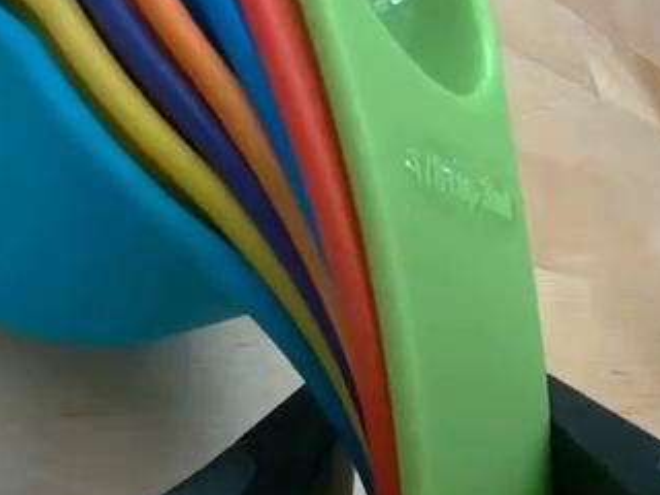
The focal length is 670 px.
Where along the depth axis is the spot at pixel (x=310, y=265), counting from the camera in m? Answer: Approx. 0.062 metres.
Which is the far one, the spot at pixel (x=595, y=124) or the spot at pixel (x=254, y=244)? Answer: The spot at pixel (x=595, y=124).
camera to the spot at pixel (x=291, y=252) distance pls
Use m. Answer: Approx. 0.063 metres.
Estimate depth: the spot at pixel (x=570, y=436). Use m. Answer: Approx. 0.076 metres.
